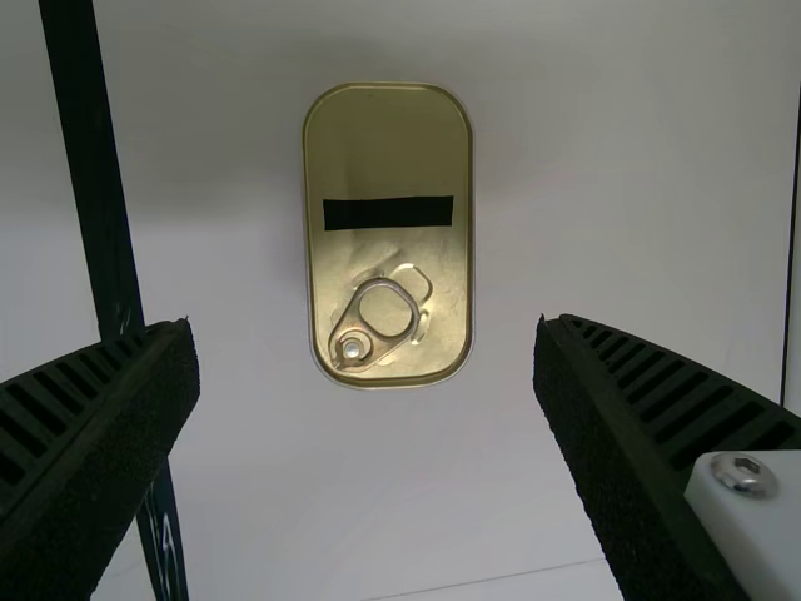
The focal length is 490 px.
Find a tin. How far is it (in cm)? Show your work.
Pixel: (387, 164)
Edges: (386, 82), (389, 387)
Size in the image = sqrt((389 - 386)^2 + (387 - 82)^2) = 305 px
True size: about 10.1 cm
Depth = focal length * true size / size in the image = 490 * 10.1 / 305 = 16.2 cm
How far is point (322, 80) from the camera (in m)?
0.20
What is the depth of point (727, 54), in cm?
21.9
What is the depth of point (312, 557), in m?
0.23
